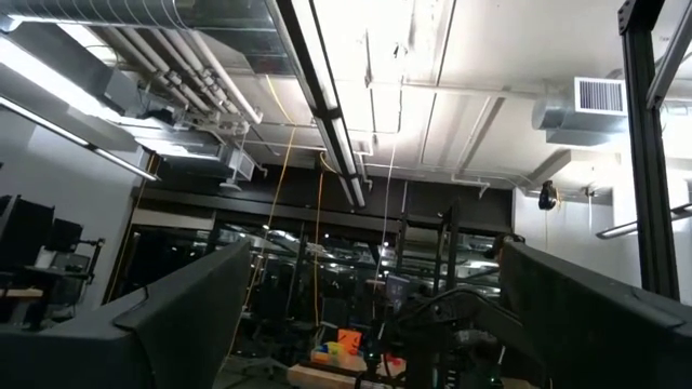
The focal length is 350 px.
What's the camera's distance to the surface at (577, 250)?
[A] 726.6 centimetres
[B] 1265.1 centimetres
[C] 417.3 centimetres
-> C
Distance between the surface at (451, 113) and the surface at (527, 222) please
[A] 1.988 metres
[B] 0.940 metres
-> A
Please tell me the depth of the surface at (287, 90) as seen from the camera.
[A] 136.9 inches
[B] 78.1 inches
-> A
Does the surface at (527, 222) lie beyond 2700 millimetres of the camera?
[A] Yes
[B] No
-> A
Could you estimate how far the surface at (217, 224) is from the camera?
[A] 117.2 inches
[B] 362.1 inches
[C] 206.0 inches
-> C
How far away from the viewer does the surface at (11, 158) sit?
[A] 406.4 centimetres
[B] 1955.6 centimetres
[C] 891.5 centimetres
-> A
